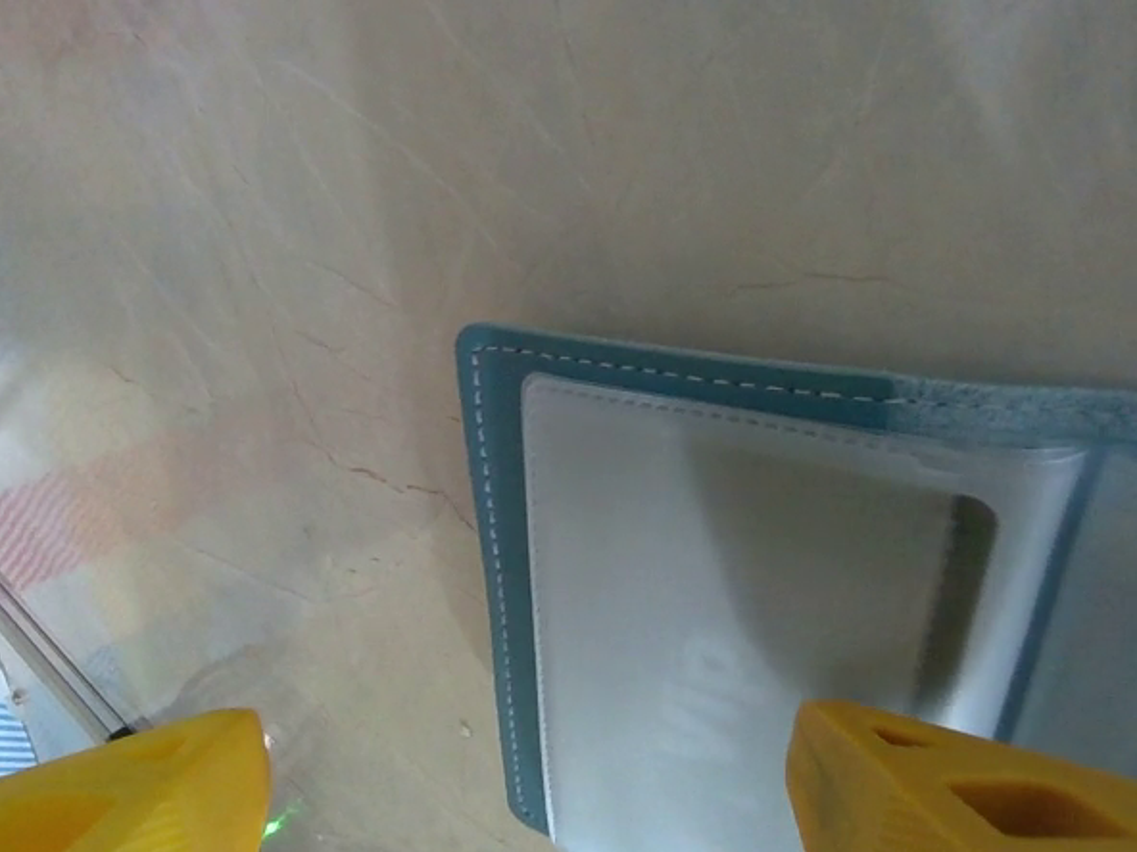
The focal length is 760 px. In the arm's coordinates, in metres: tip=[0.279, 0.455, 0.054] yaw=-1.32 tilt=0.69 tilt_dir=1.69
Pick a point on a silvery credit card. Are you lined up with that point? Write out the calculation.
Silvery credit card: pixel (734, 651)
Spot straight below the gripper: (627, 656)
Offset right in the picture ≈ 0.015 m
Offset up in the picture ≈ 0.006 m
Picture right, in the arm's axes = (cos(yaw), sin(yaw)) = (cos(-1.32), sin(-1.32)) = (0.248, -0.969)
Picture up, in the arm's axes = (-sin(yaw), cos(yaw)) = (0.969, 0.248)
Move = offset right * picture right + offset up * picture up = 0.015 * (0.248, -0.969) + 0.006 * (0.969, 0.248) = (0.010, -0.013) m
New position = tip + move = (0.279, 0.455) + (0.010, -0.013) = (0.289, 0.442) m
Distance to move = sqrt(0.010^2 + (-0.013)^2) = 0.016 m
Lined up (within 0.02 m)? 0.016 < 0.02, so yes
